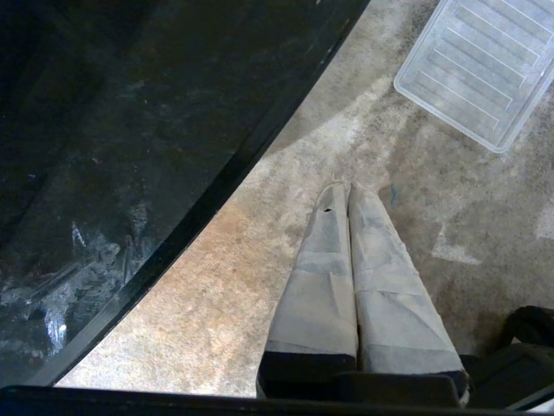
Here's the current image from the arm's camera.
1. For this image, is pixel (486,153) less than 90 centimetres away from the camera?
yes
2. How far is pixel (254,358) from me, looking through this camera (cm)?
56.5 centimetres
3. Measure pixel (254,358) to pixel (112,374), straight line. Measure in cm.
21.6 centimetres
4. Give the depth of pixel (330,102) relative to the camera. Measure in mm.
515 millimetres
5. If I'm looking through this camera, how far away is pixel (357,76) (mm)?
509 millimetres
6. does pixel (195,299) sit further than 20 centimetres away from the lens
yes
